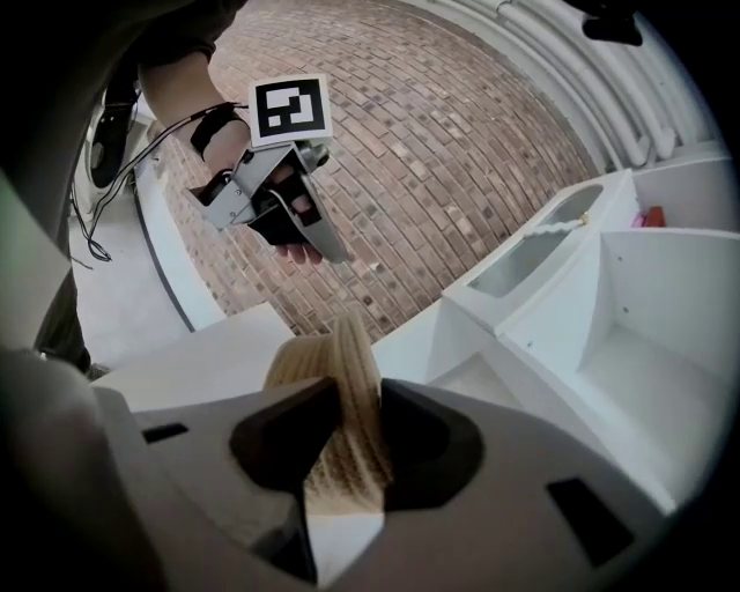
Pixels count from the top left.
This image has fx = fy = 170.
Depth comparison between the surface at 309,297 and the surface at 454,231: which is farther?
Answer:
The surface at 309,297
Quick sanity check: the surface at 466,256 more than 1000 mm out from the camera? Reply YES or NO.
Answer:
NO
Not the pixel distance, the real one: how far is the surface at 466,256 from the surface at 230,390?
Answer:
Approximately 837 mm
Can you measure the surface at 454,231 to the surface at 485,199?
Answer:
Approximately 183 mm
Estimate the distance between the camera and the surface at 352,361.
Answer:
Approximately 106 mm
